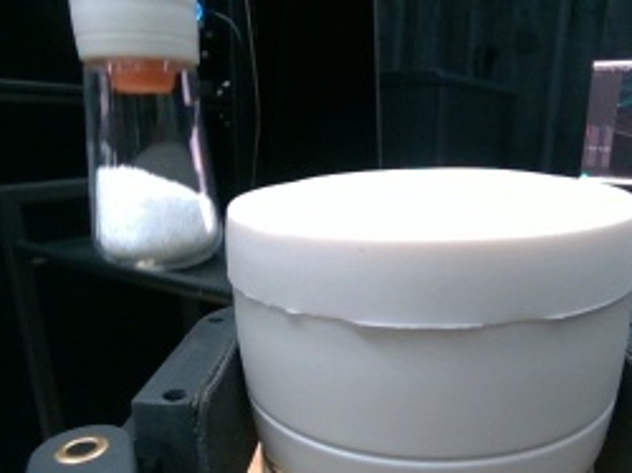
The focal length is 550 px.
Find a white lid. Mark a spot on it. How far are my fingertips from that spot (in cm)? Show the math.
Where the fingertips would meet: pixel (411, 335), depth ≈ 11.2 cm
White lid: pixel (125, 29), depth ≈ 21.8 cm
Forward = object depth - fingertip depth = 21.8 - 11.2 = 10.6 cm
Right of the fingertips ≈ -10.6 cm
Down from the fingertips ≈ -11.6 cm
Distance = √(forward² + right² + down²) = √(10.6² + (-10.6)² + (-11.6)²) = 19.0 cm
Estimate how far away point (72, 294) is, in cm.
105.1
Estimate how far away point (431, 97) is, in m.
1.553
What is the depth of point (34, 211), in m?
0.313
